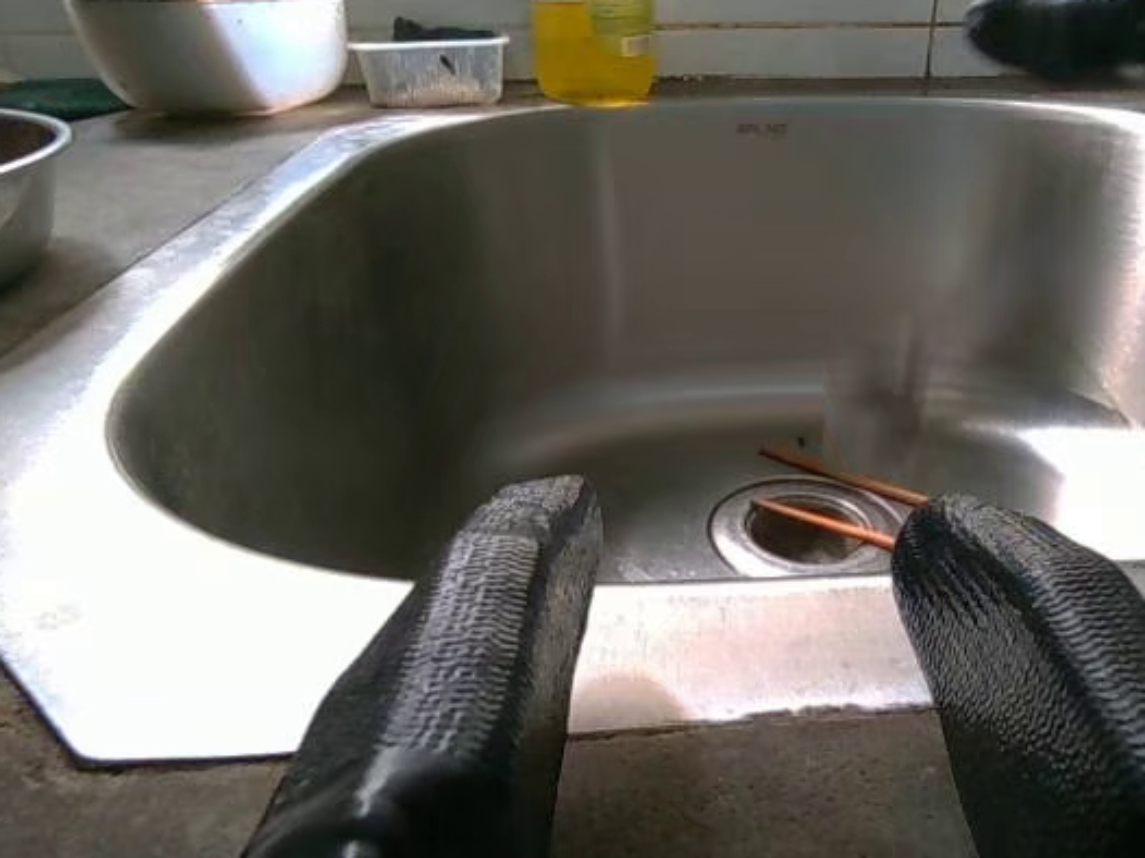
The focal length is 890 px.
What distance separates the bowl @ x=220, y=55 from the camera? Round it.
0.42 m, roughly.
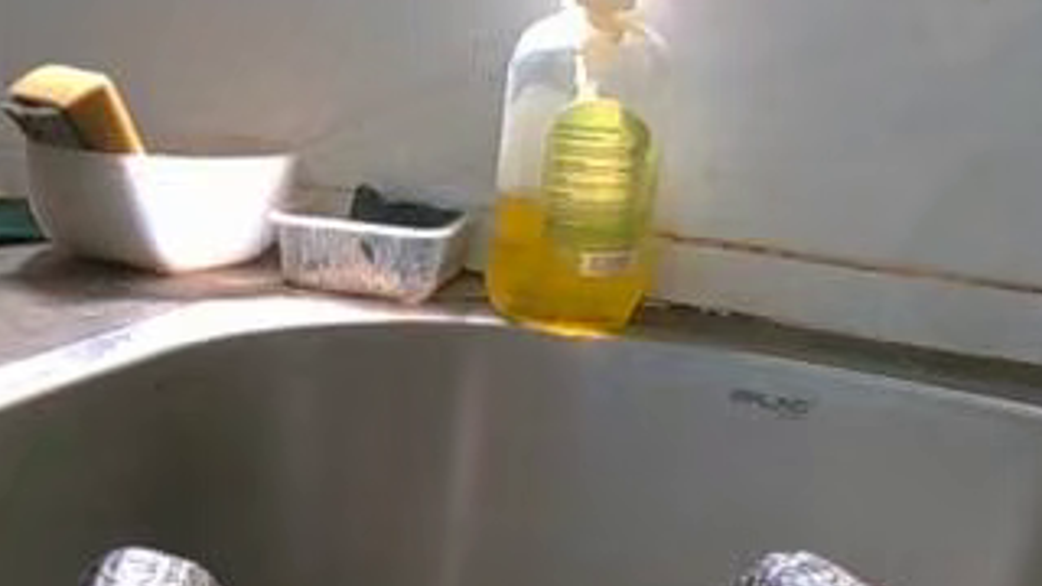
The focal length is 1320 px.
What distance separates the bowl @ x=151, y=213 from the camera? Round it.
0.57 m, roughly.
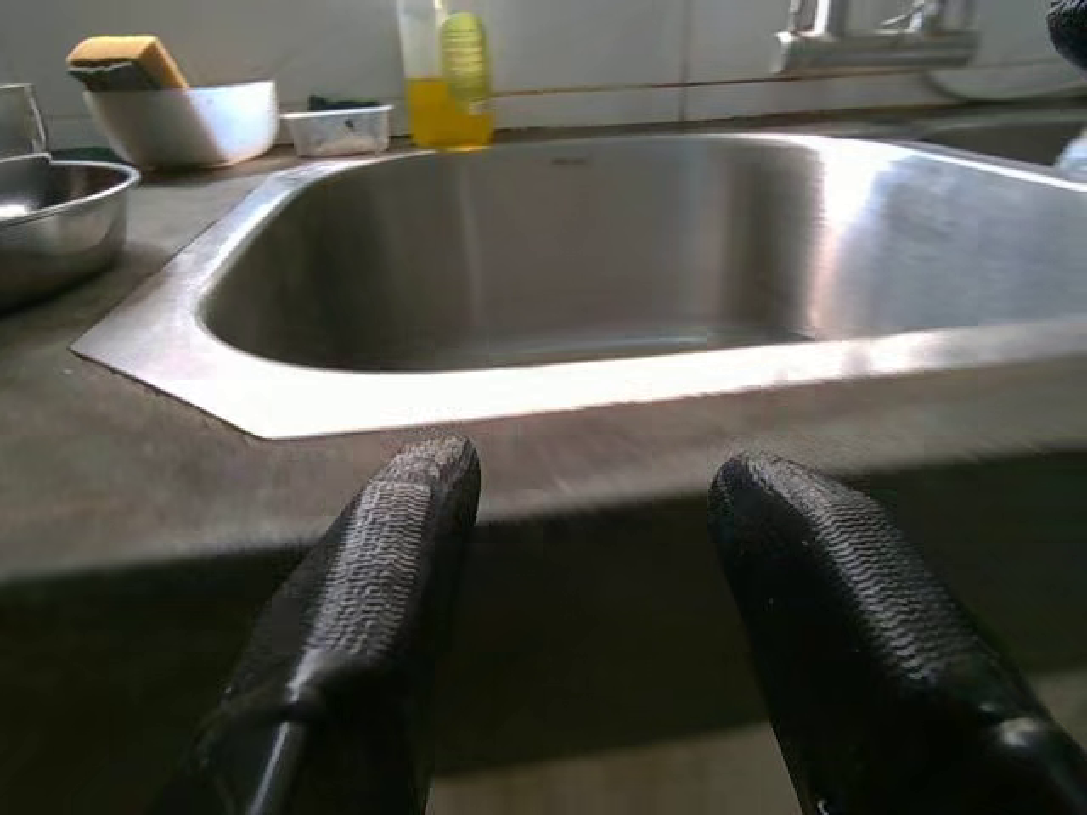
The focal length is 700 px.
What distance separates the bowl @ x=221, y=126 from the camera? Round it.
0.48 m, roughly.
